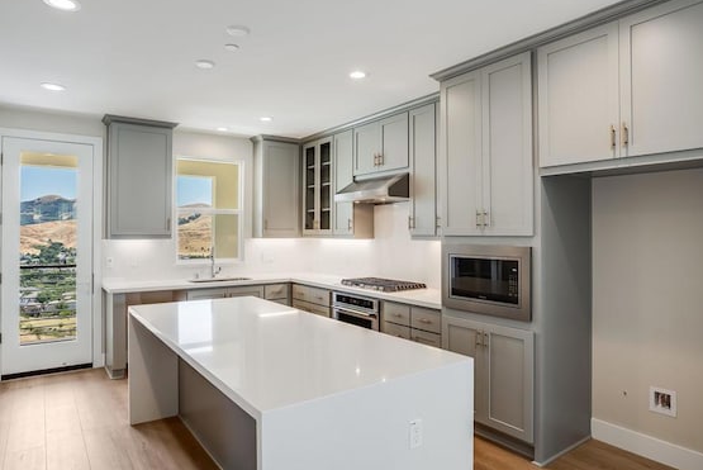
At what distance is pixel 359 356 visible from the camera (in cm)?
198

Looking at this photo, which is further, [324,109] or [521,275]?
[324,109]

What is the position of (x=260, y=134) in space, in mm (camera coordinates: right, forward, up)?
(-1070, 5502, 1175)

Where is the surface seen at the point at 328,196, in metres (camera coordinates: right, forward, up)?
(-0.26, 5.31, 0.43)

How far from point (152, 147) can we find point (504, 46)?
363 cm

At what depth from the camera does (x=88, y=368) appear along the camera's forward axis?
4.81m

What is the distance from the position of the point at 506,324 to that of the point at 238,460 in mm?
1783

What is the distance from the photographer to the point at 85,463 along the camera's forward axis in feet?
9.41

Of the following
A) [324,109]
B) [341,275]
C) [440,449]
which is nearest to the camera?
[440,449]

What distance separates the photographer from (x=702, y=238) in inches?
105

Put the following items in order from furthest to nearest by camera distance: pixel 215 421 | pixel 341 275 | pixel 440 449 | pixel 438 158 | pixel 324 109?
pixel 341 275 > pixel 324 109 > pixel 438 158 > pixel 215 421 > pixel 440 449

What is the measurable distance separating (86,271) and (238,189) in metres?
1.88

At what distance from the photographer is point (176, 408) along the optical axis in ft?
11.8

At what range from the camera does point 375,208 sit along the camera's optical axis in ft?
16.6

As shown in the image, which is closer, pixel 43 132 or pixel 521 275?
pixel 521 275

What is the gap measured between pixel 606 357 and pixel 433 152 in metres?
1.98

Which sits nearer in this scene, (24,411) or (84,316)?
(24,411)

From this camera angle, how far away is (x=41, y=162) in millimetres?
4594

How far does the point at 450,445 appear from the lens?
1.86 m

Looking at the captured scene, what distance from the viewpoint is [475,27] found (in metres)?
2.63

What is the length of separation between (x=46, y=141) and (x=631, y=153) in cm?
496

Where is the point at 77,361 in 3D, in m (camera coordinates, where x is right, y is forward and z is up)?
(-2.78, 4.77, -1.29)

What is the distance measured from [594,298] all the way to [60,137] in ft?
16.3
